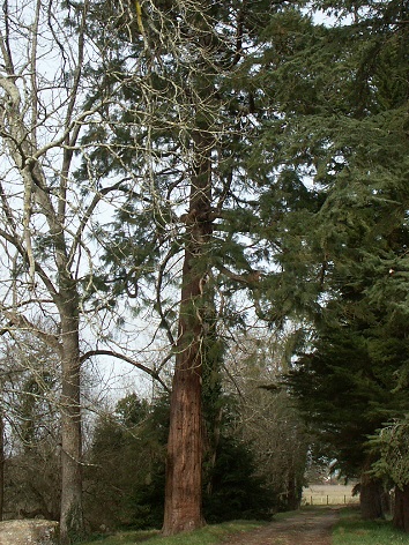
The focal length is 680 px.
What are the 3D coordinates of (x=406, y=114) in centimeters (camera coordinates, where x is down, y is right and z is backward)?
(-253, 324, -1073)

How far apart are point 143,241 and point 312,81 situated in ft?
15.8

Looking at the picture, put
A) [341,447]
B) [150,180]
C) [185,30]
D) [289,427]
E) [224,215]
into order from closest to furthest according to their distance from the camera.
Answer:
[150,180] → [185,30] → [224,215] → [341,447] → [289,427]

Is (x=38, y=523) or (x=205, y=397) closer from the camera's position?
(x=38, y=523)

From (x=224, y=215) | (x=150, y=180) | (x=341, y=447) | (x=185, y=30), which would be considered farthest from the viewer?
(x=341, y=447)

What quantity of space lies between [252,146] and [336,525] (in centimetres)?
1284

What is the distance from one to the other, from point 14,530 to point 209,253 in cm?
676

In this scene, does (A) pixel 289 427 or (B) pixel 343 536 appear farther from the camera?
(A) pixel 289 427

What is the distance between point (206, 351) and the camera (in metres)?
14.5

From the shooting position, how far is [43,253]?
1131 cm

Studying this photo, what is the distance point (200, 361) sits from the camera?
48.6 feet

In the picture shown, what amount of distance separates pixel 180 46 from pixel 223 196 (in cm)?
703

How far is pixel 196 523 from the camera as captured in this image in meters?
15.1

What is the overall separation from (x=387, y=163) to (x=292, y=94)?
8.07ft

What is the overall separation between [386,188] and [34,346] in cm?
635

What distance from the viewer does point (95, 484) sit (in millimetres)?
23263

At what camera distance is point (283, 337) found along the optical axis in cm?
1352

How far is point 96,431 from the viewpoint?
961 inches

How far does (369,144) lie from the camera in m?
10.4

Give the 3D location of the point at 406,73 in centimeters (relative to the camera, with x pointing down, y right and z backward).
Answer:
(-386, 391, -1290)

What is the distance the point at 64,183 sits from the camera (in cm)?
755

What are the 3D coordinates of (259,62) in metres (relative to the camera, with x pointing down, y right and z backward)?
(-4.09, 1.07, -13.04)
